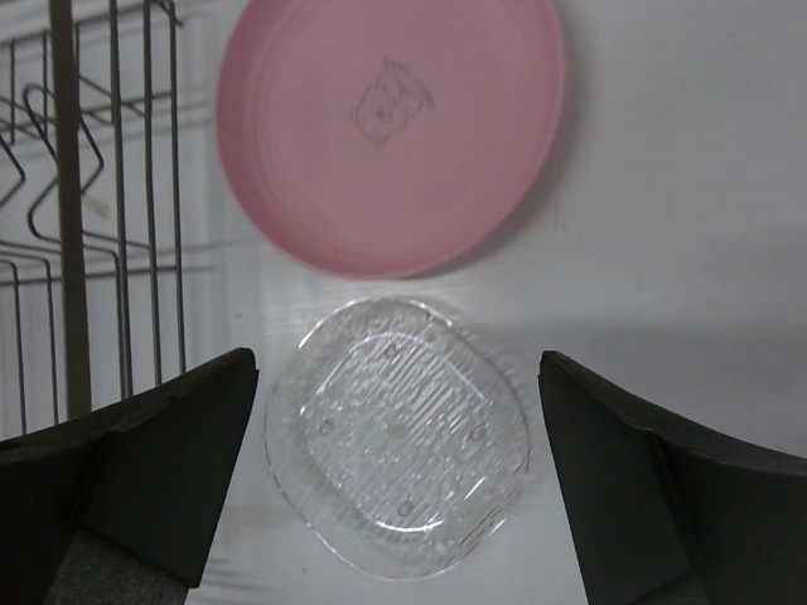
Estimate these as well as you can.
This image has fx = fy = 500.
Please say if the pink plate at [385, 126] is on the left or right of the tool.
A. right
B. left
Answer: B. left
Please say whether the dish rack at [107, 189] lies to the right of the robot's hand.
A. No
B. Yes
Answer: A. No
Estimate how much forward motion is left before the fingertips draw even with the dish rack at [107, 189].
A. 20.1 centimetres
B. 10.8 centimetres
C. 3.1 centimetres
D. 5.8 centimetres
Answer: A. 20.1 centimetres
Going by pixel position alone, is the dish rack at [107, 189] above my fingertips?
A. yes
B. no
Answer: A. yes
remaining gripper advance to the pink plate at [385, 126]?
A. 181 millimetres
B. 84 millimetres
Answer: A. 181 millimetres
